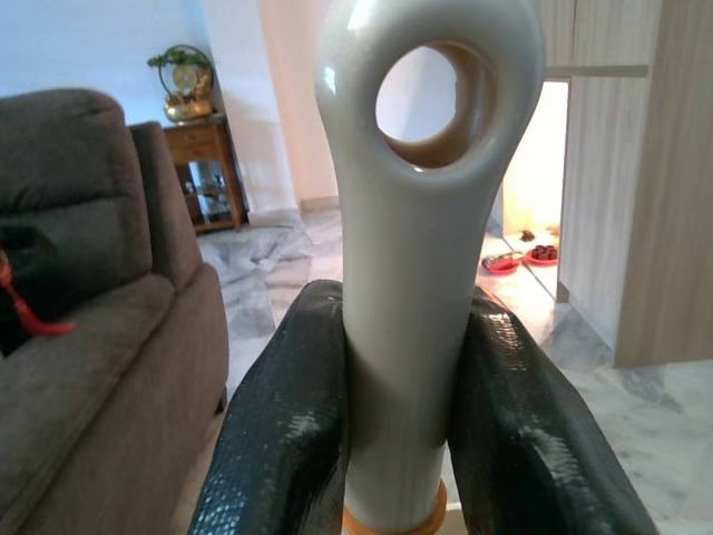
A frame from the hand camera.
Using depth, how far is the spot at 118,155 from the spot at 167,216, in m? Approx. 0.166 m.
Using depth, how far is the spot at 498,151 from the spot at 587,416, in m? Approx. 0.043 m.
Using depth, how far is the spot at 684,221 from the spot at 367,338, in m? Approx. 1.287 m.
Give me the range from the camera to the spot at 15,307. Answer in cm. Approx. 76.0 cm.
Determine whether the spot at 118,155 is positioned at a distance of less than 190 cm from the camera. Yes.
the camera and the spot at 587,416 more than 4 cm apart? Yes.
